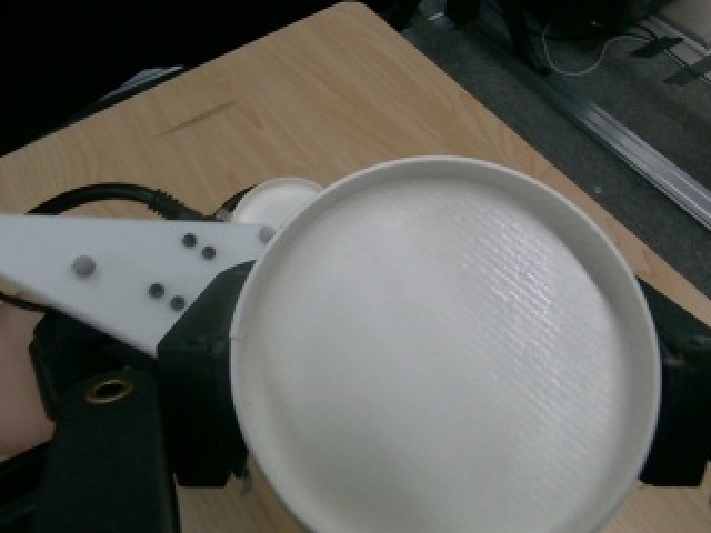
Compare the point at (501,43) with the point at (338,296): which one is closer to the camera?
the point at (338,296)
The point at (492,81) vs the point at (176,411), which is nearer the lens?
the point at (176,411)
Depth order question: does the point at (525,125) come after the point at (243,154) going away from the camera? (yes/no)
yes
How far is the point at (667,365) from me, looking through this camera?
6.8 centimetres
What is the Euclidean distance between the point at (501,43) and the point at (525,125)?
31.8 centimetres
Roughly how far is the point at (338,296) from the point at (176,411) in the actual scene?
2.9 centimetres
